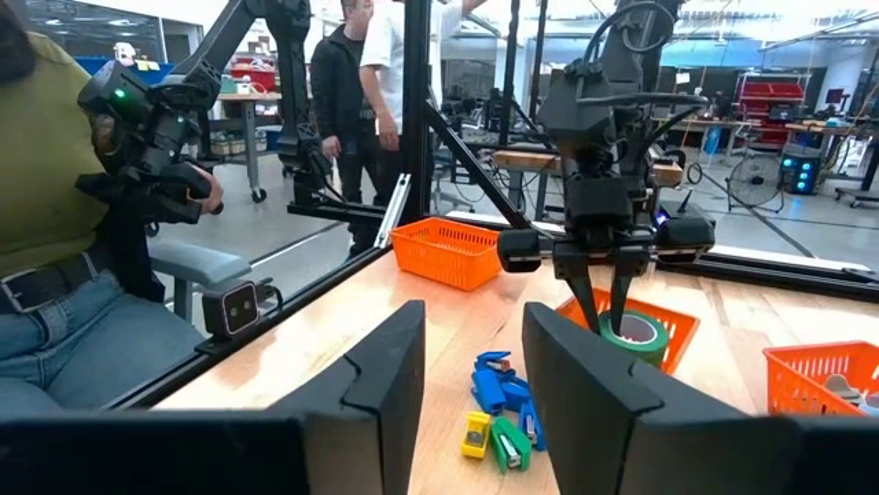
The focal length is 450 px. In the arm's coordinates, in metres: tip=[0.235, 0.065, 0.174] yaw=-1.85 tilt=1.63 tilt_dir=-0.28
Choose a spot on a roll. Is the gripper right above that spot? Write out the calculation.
Roll: at (635, 332)
Going straight down, the gripper lands: below the picture
Error right in the picture: about 0.171 m
Error up in the picture: about 0.260 m
Picture right, in the arm's axes = (cos(yaw), sin(yaw)) = (cos(-1.85), sin(-1.85)) = (-0.276, -0.961)
Picture up, in the arm's axes = (-sin(yaw), cos(yaw)) = (0.961, -0.276)
Move = error right * picture right + error up * picture up = 0.171 * (-0.276, -0.961) + 0.260 * (0.961, -0.276) = (0.203, -0.236) m
New position = tip + move = (0.235, 0.065) + (0.203, -0.236) = (0.438, -0.171) m
Distance to move = sqrt(0.203^2 + (-0.236)^2) = 0.311 m
Lined up (within 0.02 m)? 0.311 >= 0.02, so no
